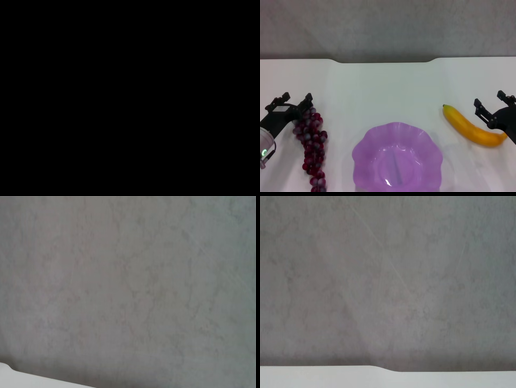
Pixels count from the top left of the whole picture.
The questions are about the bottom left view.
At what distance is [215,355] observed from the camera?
48.9 cm

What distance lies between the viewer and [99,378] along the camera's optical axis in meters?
0.578

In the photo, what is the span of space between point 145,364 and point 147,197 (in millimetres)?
325

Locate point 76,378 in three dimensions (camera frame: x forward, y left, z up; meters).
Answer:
(0.599, 0.115, -0.192)

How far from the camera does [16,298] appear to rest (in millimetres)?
631

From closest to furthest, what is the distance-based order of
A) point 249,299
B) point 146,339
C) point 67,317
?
1. point 249,299
2. point 146,339
3. point 67,317

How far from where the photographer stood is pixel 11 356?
0.659 metres

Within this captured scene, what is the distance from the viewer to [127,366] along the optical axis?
55.2cm

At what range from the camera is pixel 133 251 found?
516 millimetres

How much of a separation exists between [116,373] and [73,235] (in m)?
0.302

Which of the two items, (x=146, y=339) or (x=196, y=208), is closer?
(x=196, y=208)

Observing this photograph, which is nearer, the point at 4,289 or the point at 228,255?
the point at 228,255

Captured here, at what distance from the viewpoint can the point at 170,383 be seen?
0.526 meters

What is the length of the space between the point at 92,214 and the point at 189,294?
0.815 feet

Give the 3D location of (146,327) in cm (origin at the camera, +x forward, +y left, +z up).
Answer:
(52.7, -3.7, -7.1)

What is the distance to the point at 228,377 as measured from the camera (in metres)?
0.487

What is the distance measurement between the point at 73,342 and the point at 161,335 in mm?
199
